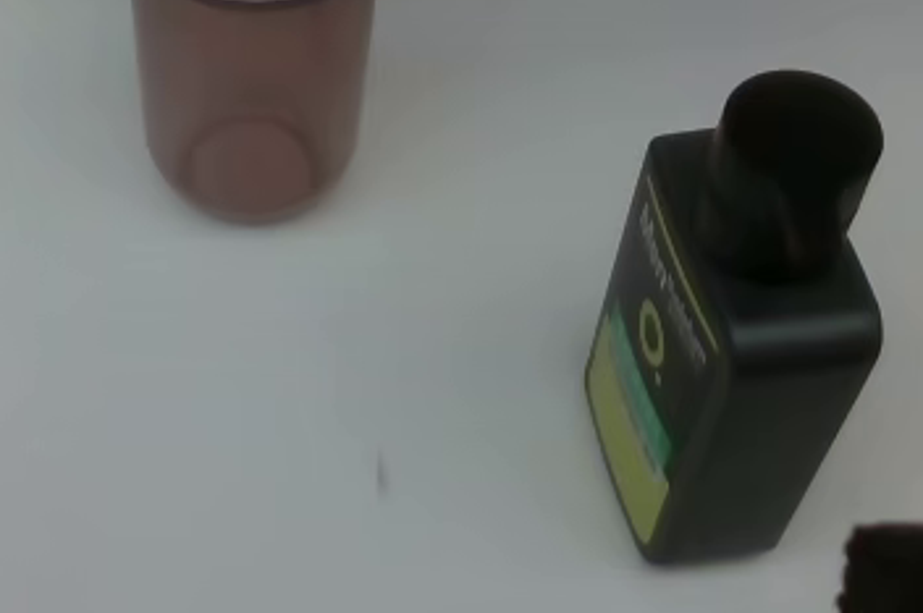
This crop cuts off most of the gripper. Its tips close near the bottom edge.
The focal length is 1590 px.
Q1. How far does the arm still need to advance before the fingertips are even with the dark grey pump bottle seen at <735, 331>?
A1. 7.6 inches

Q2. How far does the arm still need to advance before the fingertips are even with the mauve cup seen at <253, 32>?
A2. 11.3 inches

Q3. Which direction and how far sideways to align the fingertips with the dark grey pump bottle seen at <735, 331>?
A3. right: 3.6 inches

